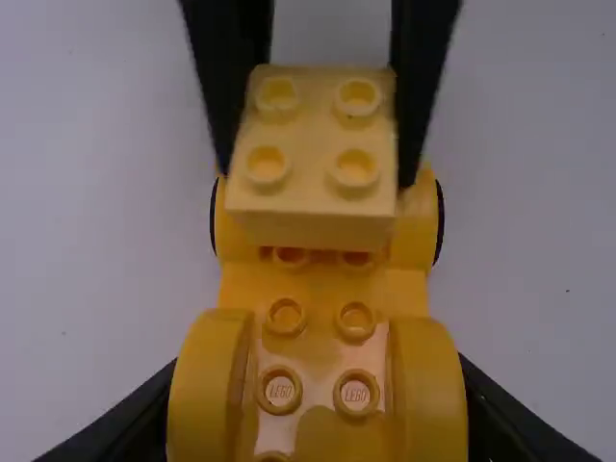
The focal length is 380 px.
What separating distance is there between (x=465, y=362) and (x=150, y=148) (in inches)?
4.90

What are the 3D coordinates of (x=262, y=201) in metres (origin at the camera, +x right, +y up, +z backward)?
(-0.011, 0.007, -0.075)

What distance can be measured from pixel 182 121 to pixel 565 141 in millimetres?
145

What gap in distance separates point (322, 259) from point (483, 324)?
50 millimetres

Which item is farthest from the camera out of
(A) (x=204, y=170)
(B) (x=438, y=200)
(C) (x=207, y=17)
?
(A) (x=204, y=170)

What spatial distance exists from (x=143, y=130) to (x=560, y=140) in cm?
15.8

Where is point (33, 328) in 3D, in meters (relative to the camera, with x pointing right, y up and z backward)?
(-0.080, -0.027, -0.105)

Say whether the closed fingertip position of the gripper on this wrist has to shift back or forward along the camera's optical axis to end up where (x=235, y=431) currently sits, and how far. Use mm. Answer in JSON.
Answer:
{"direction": "back", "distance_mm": 22}

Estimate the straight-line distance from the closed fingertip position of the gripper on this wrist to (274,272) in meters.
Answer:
0.03

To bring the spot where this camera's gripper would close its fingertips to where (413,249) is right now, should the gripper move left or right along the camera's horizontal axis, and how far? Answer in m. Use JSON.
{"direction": "right", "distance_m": 0.024}

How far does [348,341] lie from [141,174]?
94 millimetres

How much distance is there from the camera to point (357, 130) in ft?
0.26

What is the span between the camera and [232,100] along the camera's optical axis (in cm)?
7.6

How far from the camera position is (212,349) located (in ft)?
0.24

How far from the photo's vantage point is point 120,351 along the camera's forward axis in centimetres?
10.2

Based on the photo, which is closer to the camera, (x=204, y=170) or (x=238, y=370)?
(x=238, y=370)

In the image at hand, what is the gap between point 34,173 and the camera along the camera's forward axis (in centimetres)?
13.3

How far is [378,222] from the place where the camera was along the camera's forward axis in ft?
0.25

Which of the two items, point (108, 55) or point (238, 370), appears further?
point (108, 55)

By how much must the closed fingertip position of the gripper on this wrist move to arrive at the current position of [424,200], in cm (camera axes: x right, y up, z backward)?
(2.7, 4.3, -0.1)

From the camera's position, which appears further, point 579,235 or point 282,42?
point 282,42

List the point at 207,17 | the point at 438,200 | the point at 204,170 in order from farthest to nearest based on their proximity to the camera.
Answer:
the point at 204,170
the point at 438,200
the point at 207,17

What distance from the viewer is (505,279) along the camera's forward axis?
112 millimetres

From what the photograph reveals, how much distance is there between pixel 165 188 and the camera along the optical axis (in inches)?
5.08

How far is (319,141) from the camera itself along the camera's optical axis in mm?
78

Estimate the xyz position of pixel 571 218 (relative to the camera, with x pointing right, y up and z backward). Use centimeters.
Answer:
(8.4, 0.5, -12.2)

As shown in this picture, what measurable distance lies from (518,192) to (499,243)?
0.074 feet
